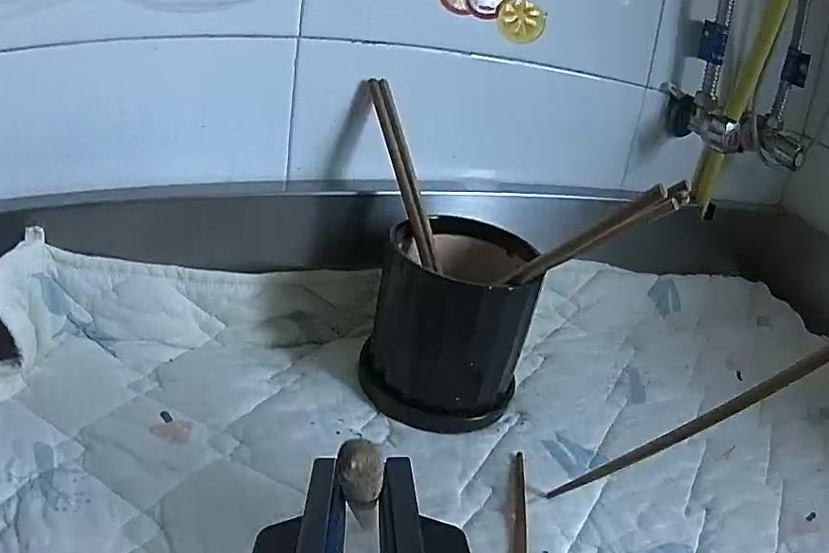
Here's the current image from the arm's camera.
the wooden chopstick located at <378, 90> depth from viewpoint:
39.4 centimeters.
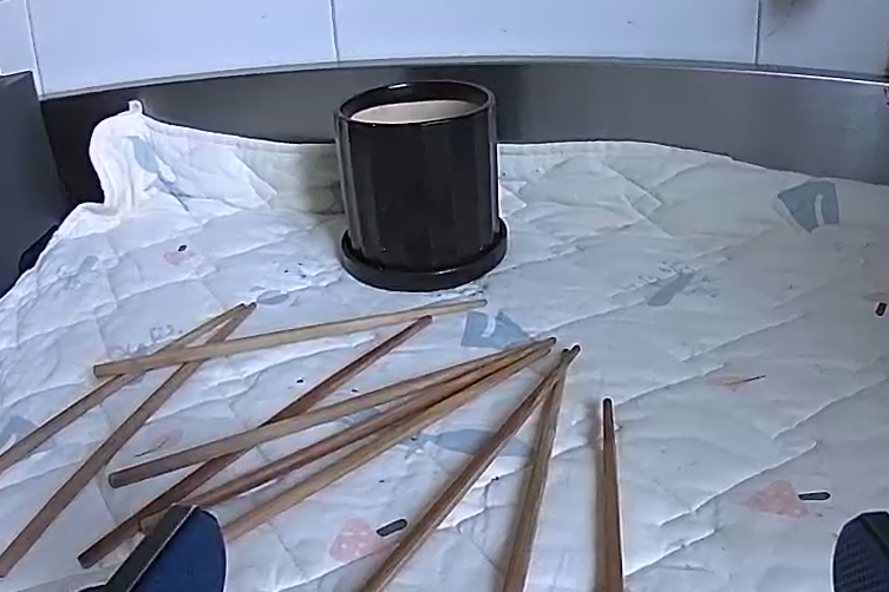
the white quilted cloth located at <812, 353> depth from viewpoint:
38.5 centimeters.
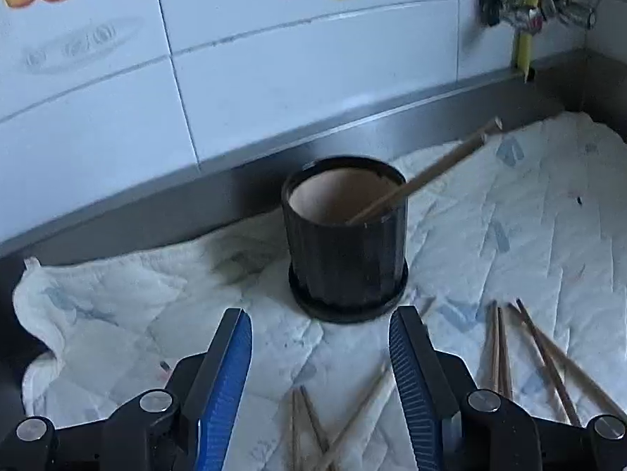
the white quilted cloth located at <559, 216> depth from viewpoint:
45.9 centimeters.
